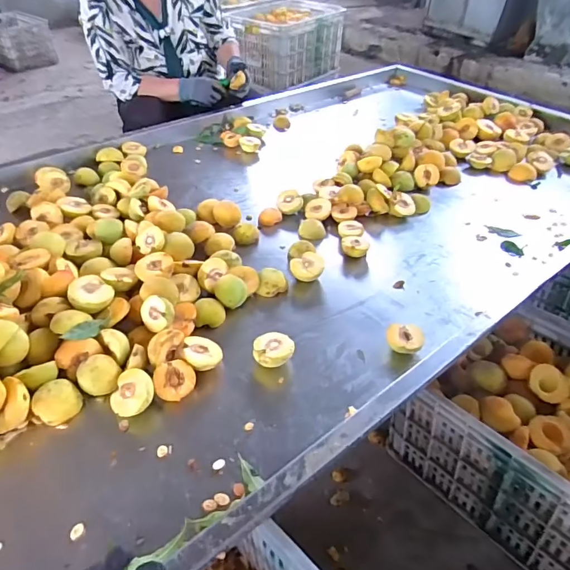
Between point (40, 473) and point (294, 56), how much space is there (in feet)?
6.277

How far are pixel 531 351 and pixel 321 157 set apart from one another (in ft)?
2.492

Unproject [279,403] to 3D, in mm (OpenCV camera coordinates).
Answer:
(-8, 171, 629)

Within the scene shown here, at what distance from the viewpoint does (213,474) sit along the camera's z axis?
1.783 feet

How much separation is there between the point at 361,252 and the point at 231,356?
1.092ft

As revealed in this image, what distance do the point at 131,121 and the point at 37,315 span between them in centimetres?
95.5

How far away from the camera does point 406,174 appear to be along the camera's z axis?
42.18 inches

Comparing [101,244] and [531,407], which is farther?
[101,244]

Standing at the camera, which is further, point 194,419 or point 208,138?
point 208,138

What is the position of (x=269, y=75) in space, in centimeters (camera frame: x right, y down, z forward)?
(-7.2, -94.6, 196.6)

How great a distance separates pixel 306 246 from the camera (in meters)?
0.853

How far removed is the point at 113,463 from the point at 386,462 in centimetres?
61.2

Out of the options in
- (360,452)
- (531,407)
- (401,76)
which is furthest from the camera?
(401,76)

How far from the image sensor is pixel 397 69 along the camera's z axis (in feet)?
5.556

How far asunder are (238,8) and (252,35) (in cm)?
33.5

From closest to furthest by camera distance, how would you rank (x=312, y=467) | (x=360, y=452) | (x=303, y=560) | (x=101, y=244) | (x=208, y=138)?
1. (x=312, y=467)
2. (x=303, y=560)
3. (x=101, y=244)
4. (x=360, y=452)
5. (x=208, y=138)

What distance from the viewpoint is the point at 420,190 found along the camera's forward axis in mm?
1093

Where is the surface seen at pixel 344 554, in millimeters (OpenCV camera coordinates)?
(109, 490, 793)

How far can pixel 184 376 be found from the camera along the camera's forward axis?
62.3 cm

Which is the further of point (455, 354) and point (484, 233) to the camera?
point (484, 233)

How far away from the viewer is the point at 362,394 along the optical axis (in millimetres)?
635

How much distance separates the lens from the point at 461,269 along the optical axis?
871 millimetres

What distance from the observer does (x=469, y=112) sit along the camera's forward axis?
1.356 m
